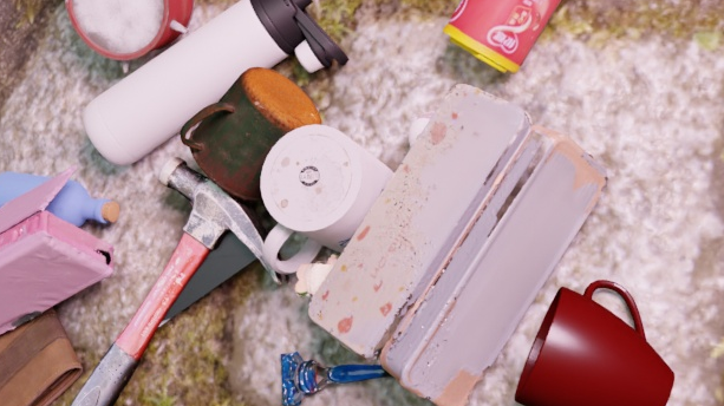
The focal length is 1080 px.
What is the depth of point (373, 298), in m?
0.817
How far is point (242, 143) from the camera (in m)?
0.850
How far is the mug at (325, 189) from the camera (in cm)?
85.8
